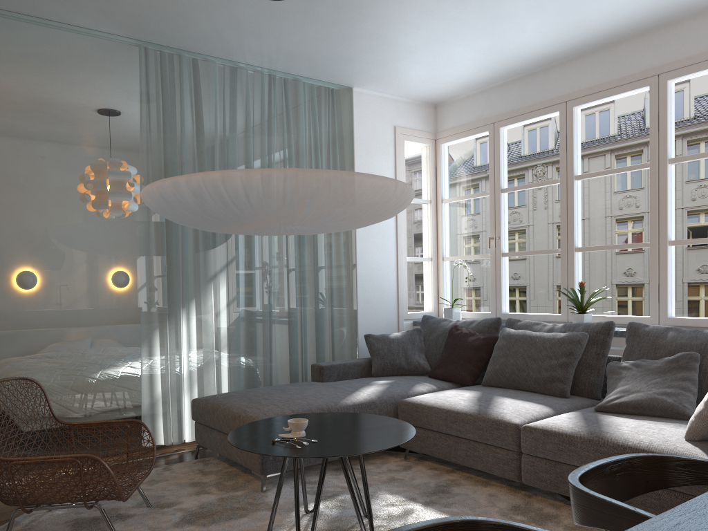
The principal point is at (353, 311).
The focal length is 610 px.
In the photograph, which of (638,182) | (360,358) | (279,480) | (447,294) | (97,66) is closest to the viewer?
(279,480)

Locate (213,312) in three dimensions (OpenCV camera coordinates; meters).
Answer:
(-1.01, 0.01, 4.39)

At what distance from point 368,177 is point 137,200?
195 cm

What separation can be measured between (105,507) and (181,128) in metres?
2.51

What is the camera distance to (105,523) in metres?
2.96

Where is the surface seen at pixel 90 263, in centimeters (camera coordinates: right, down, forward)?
(-167, -30, 388)

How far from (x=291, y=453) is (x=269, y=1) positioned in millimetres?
2624

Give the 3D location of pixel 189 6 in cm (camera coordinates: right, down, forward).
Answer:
(-96, -179, 358)

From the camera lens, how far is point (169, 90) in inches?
164

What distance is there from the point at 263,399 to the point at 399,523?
50.6 inches

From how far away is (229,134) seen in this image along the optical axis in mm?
4438

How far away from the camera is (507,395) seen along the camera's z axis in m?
3.73

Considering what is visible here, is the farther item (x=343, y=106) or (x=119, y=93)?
(x=343, y=106)

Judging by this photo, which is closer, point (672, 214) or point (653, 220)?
point (653, 220)

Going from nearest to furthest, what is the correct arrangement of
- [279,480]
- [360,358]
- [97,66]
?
1. [279,480]
2. [97,66]
3. [360,358]

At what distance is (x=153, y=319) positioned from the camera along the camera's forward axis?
4.13 meters

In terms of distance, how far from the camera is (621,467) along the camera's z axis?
1.56 metres

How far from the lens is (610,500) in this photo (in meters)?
1.26

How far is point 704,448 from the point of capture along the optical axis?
2544 millimetres

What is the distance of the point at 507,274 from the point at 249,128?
36.9m

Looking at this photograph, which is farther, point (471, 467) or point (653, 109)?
point (653, 109)

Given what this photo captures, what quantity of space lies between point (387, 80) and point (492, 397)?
2745 millimetres

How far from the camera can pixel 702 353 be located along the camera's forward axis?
10.5 feet
